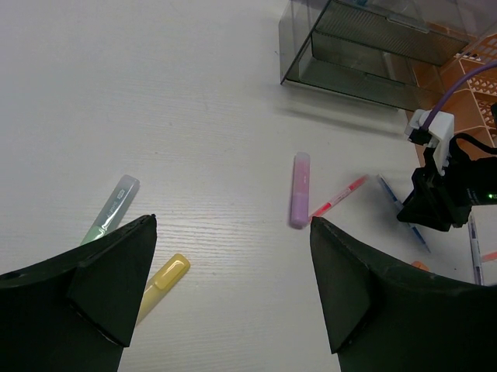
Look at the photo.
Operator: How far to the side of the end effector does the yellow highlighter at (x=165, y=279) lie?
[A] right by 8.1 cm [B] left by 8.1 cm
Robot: [B] left by 8.1 cm
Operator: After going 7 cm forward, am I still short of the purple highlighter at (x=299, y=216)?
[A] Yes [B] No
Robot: [A] Yes
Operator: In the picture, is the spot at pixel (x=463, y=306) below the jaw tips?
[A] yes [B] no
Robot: [A] yes
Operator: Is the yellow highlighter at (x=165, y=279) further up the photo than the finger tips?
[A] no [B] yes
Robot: [A] no
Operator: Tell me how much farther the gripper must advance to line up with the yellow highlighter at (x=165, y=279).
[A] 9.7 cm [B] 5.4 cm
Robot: [B] 5.4 cm
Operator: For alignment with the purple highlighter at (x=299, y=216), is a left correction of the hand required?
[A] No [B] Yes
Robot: [A] No
